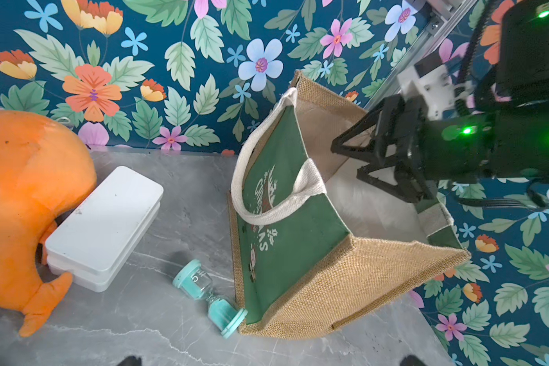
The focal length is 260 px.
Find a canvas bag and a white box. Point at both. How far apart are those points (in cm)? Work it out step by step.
Canvas bag: at (315, 274), depth ≈ 25.9 cm
White box: at (91, 245), depth ≈ 28.5 cm
Offset across the image ≈ 24.0 cm
Depth offset = 28.5 - 25.9 = 2.6 cm
Distance = sqrt(offset across the image^2 + depth offset^2) = sqrt(24.0^2 + 2.6^2) = 24.1 cm
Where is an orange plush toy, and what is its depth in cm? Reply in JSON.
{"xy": [20, 164], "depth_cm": 26.2}
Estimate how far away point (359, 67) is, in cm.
55.0
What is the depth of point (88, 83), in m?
0.36
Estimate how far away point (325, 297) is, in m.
0.31
